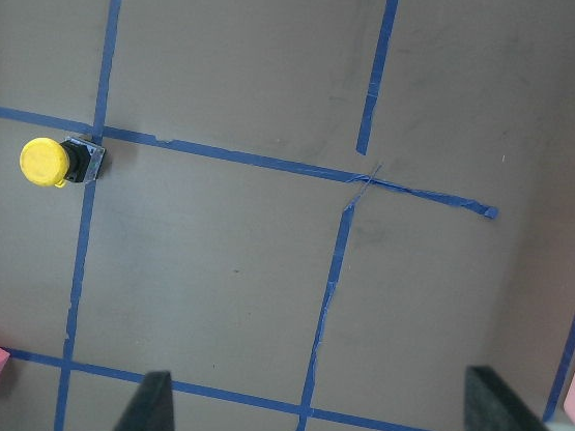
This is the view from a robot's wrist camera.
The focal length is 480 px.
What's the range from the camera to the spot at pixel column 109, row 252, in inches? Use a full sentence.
Along the camera's viewing axis, the spot at pixel column 109, row 252 is 18.1 inches out.
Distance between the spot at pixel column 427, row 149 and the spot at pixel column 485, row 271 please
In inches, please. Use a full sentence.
The estimated distance from the spot at pixel column 485, row 271 to the spot at pixel column 427, row 149 is 5.1 inches.
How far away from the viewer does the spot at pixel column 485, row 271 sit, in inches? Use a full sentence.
The distance from the camera to the spot at pixel column 485, row 271 is 17.9 inches.
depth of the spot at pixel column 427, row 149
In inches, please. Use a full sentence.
The distance between the lens and the spot at pixel column 427, row 149 is 17.3 inches.
